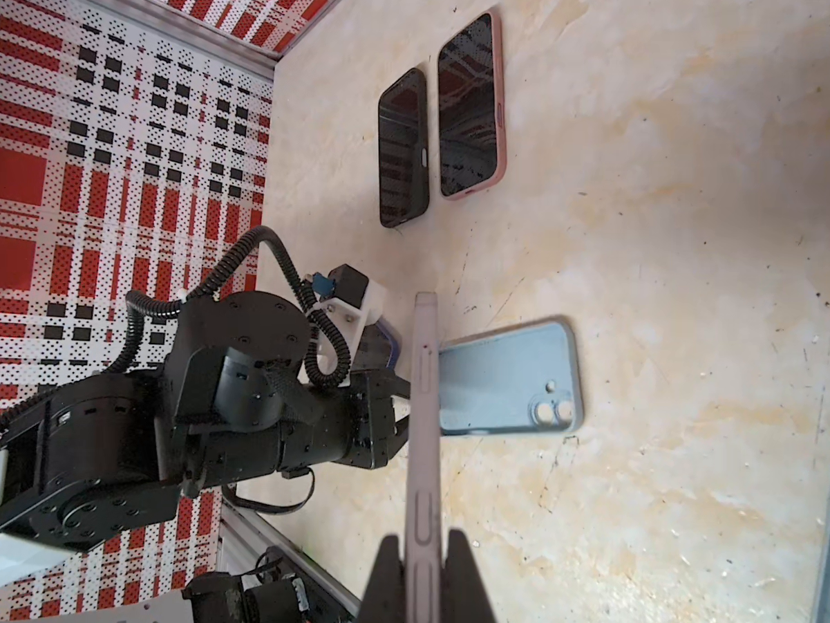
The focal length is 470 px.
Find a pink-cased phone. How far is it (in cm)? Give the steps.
Location: (463, 187)
Opposite edges: (468, 25), (474, 192)
Span in the image = √((474 − 468)² + (192 − 25)²) = 167 px
Actual span ≈ 15.1 cm
Depth = focal length × actual span / span in the image = 470 × 15.1 / 167 = 42.5 cm
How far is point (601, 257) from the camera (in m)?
0.32
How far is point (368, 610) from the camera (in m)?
0.07
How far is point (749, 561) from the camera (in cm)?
24.0
